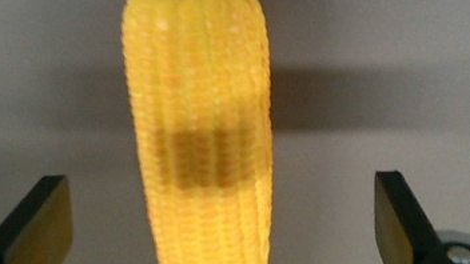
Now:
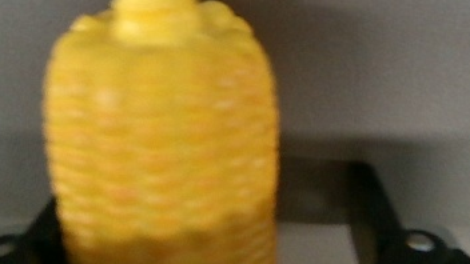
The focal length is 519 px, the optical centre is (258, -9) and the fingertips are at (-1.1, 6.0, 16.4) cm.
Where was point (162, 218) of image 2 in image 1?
[197, 96]
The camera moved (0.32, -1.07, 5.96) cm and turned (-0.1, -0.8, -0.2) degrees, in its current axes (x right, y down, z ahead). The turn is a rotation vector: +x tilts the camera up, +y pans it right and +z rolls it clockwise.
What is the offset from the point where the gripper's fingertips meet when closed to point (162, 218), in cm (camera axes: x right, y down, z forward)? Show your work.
In image 1: (197, 96)
Lens distortion: small
Corrected for the turn = (197, 96) rotated by (0.1, 0.8, 0.2) degrees = (204, 95)
Disparity in y = 95 - 218 = -123 px
Pixels from centre = 95 - (-9) = 104 px
Depth = (focal length * move down - pixels from centre * move ahead) / disparity = (519 * (-1.07) - 104 * 5.96) / (-123) = (-555.33 - 619.84) / (-123) = -1175.17 / (-123) = 9.6 cm
Right of the camera = (x - centre x) * depth / focal length = (162 - 258) * 9.6 / 519 = -1.8 cm
Down from the camera = (y - centre y) * depth / focal length = (218 - (-9)) * 9.6 / 519 = 4.2 cm
From the fingertips = (right, down, depth) - fingertips = (-1.8, 4.2, 9.6) - (-1.1, 6.0, 16.4) = (-0.7, -1.8, -6.8) cm
Between the fingers? no
